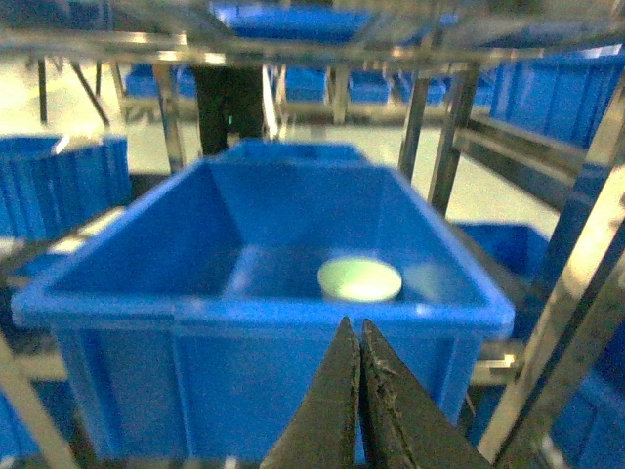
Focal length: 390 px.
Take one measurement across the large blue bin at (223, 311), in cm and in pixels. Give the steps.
Actual span ~ 34.2 cm
Endpoints: (60, 344), (474, 261)
Span in the image = sqrt((474 - 60)**2 + (344 - 261)**2) = 422 px
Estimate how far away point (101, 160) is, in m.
0.957
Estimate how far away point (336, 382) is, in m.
0.074
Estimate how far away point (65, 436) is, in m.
0.575
